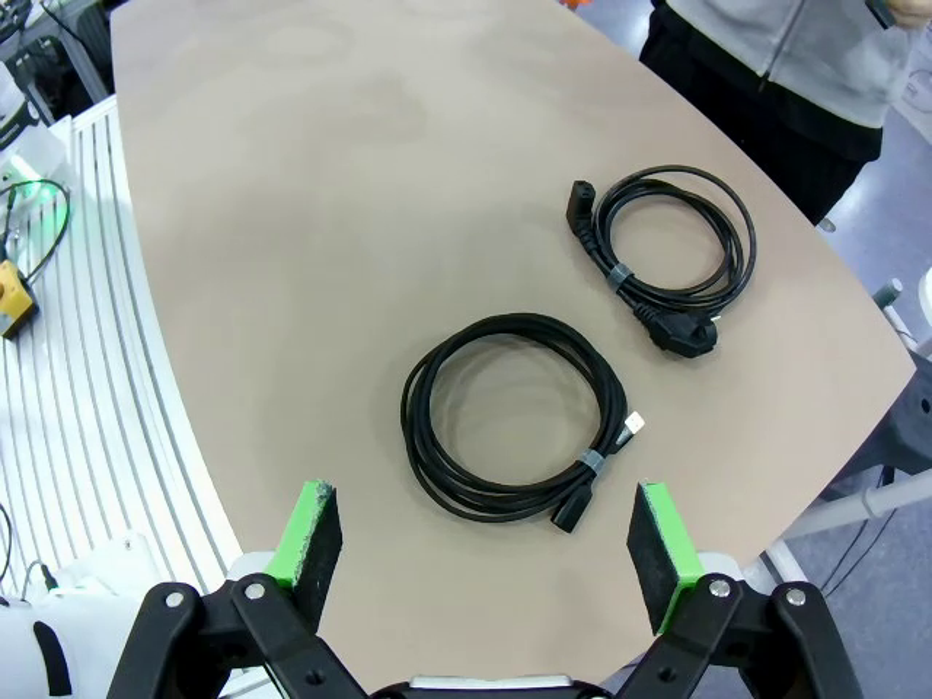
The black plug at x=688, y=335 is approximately 30mm in width.
